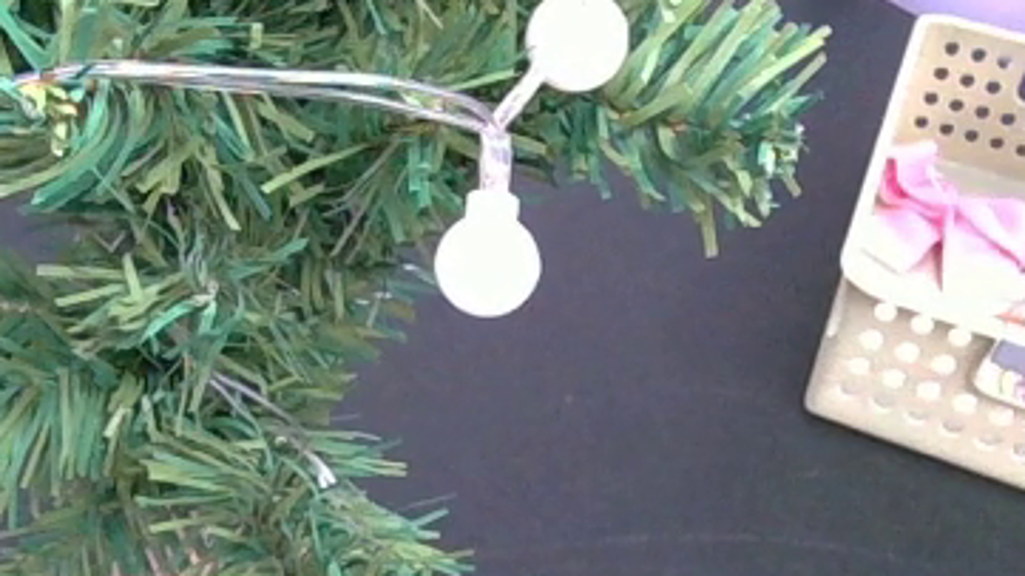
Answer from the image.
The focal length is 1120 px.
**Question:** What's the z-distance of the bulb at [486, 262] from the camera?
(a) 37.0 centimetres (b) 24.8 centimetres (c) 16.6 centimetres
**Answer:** (c)

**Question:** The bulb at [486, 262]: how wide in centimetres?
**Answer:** 1.5 centimetres.

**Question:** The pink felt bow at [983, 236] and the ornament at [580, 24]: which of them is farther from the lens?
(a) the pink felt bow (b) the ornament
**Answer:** (a)

